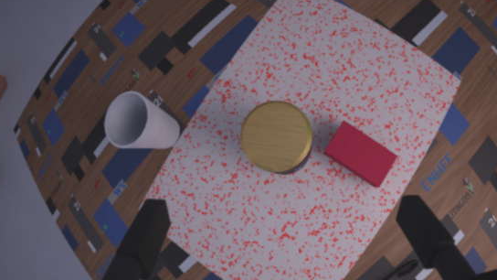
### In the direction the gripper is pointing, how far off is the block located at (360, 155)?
22.0 centimeters

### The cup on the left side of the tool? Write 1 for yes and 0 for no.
1

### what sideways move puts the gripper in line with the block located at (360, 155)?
11.5 centimeters right

